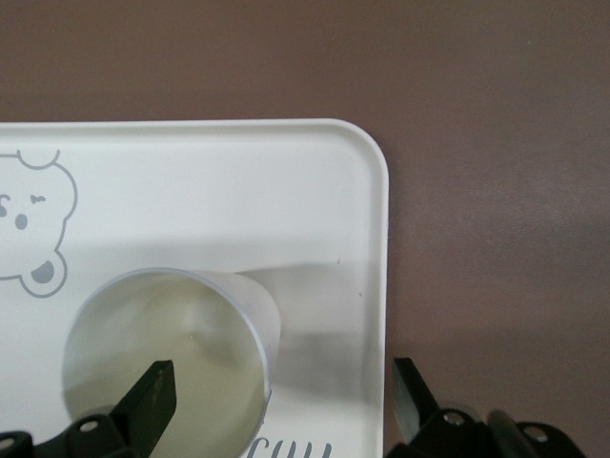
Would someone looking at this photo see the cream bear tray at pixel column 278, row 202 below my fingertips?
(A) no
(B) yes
A
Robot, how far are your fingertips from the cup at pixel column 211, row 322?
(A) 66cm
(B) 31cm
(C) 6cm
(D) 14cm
C
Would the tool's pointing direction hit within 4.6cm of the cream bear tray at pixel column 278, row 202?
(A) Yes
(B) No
B
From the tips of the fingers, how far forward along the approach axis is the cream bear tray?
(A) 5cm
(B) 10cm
A
